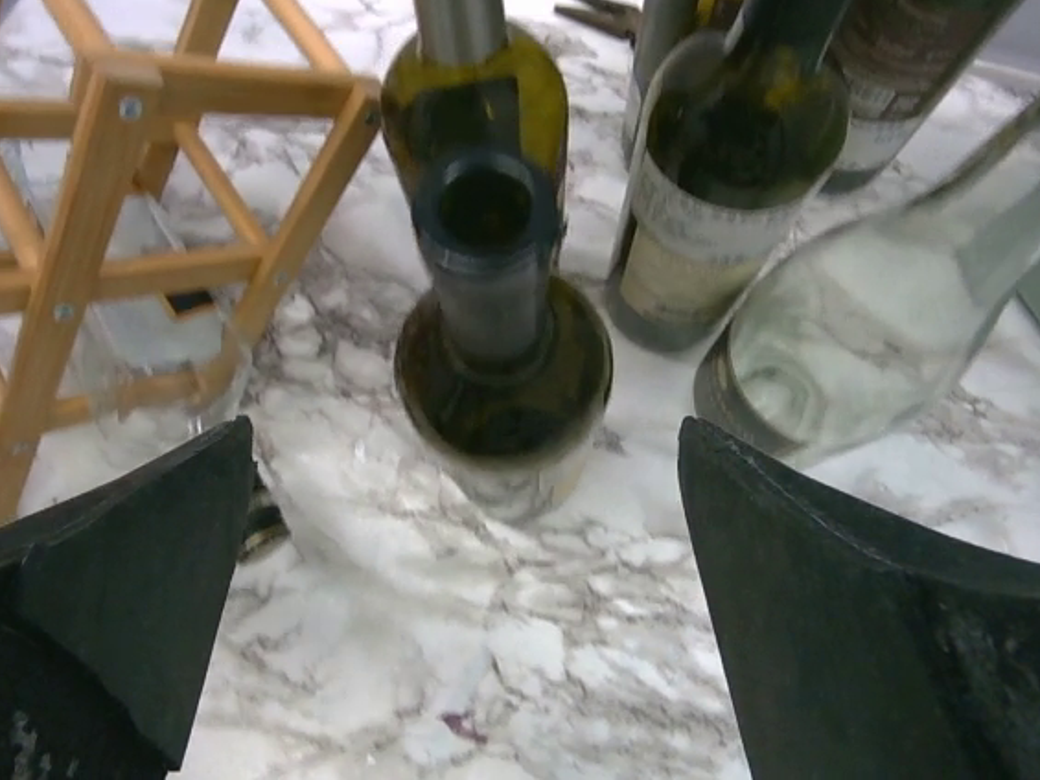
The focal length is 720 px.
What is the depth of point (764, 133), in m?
0.243
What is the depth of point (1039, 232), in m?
0.176
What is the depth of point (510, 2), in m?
0.523
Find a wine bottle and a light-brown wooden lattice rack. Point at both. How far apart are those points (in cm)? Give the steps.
Wine bottle: at (746, 118), depth ≈ 24.2 cm
Light-brown wooden lattice rack: at (131, 113), depth ≈ 23.5 cm
Difference across the image ≈ 20.4 cm
Depth difference = 24.2 − 23.5 = 0.7 cm
Total distance = √(difference across the image² + depth difference²) = √(20.4² + 0.7²) = 20.4 cm
